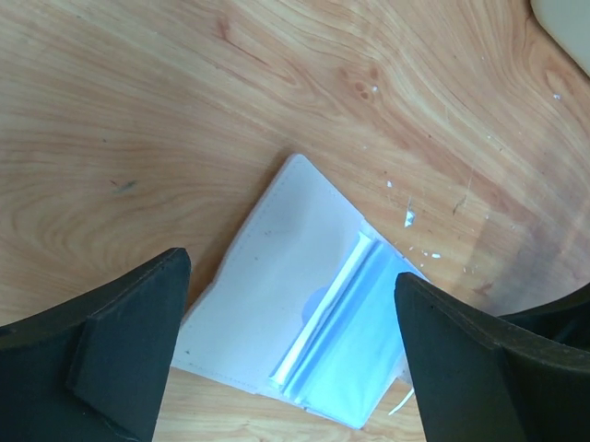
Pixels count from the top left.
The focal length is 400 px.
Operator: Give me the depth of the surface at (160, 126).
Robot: Roughly 14.6 cm.
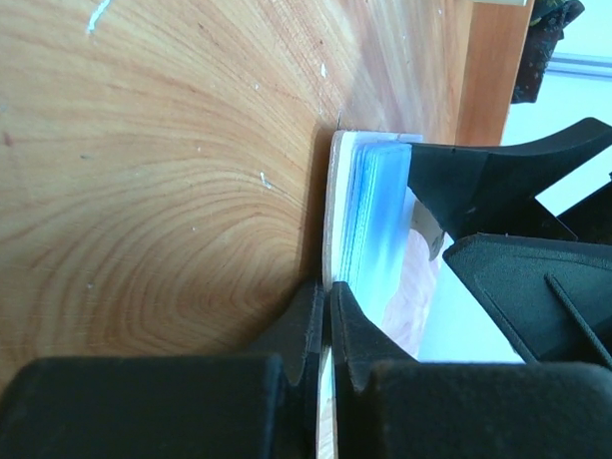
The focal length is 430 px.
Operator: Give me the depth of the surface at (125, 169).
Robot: Roughly 6.7 cm.
